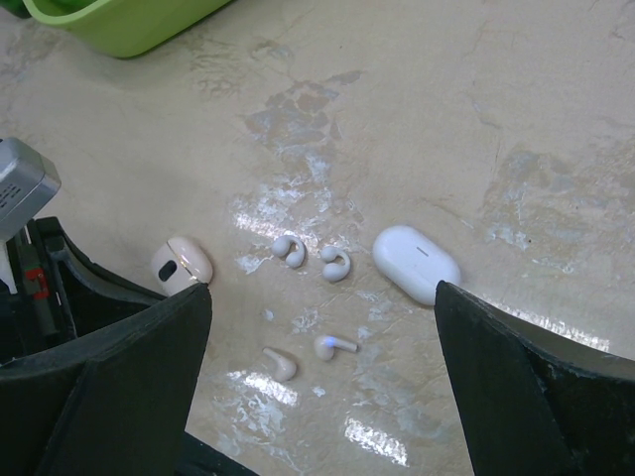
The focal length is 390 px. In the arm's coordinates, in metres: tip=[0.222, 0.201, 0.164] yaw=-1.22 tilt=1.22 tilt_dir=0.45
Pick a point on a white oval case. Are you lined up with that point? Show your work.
White oval case: at (415, 262)
Spot straight below the gripper: (378, 333)
Gap right in the picture ≈ 0.030 m
Gap up in the picture ≈ 0.045 m
Picture right, in the arm's axes = (cos(yaw), sin(yaw)) = (cos(-1.22), sin(-1.22)) = (0.344, -0.939)
Picture up, in the arm's axes = (-sin(yaw), cos(yaw)) = (0.939, 0.344)
Move = gap right × picture right + gap up × picture up = 0.030 × (0.344, -0.939) + 0.045 × (0.939, 0.344) = (0.053, -0.013) m
New position = tip + move = (0.222, 0.201) + (0.053, -0.013) = (0.275, 0.188) m
Distance to move = √(0.053² + (-0.013)²) = 0.055 m
Lined up (within 0.02 m)? 0.055 ≥ 0.02, so no
